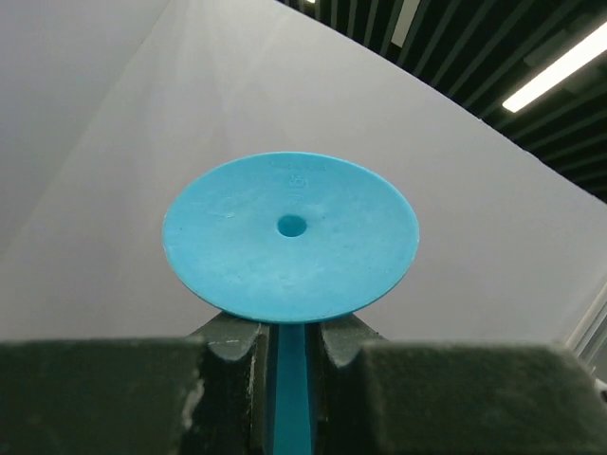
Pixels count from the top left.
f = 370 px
In the real scene, point (495, 386) and point (476, 269) are separated by 714 mm, point to point.
The distance between the camera and point (382, 38) comes out to 3072 mm.
Point (217, 98) sits 712 mm from the camera.
The range from the camera to point (476, 269) is 671 mm.
Between point (495, 386) and point (577, 95), the one more in the foreground is point (495, 386).
The camera is separated from point (507, 119) by 3168 mm.
The distance between the camera and point (194, 317) comes out to 707 mm.
The vector from point (507, 119) to point (194, 317) has a length of 3370 mm.
